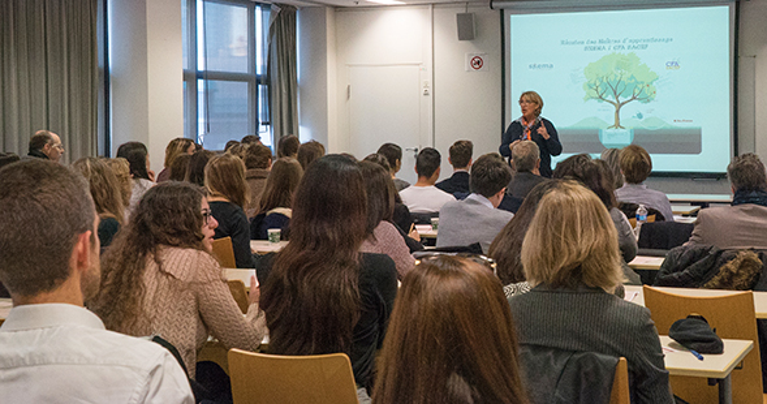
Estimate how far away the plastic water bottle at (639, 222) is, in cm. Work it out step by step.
Edge pixels: (639, 204), (637, 239)
True size: about 22.3 cm
Size in pixels = sqrt((639 - 637)^2 + (239 - 204)^2) = 35 px
Focal length: about 810 px
Distance = focal length * true size / size in pixels = 810 * 22.3 / 35 = 516.1 cm
